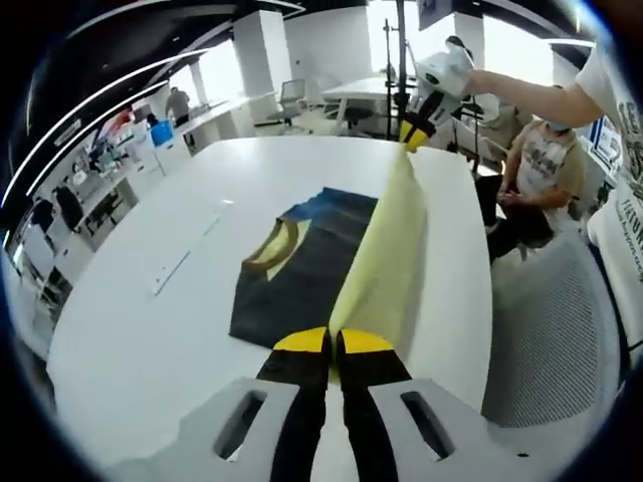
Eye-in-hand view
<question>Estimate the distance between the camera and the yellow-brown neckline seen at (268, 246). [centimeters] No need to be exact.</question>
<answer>About 37 cm.</answer>
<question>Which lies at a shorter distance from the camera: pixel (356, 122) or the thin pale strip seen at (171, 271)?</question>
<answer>The thin pale strip seen at (171, 271).</answer>
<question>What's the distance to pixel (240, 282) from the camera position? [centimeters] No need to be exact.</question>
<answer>About 32 cm.</answer>
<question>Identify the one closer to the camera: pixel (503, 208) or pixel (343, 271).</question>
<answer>Pixel (343, 271).</answer>
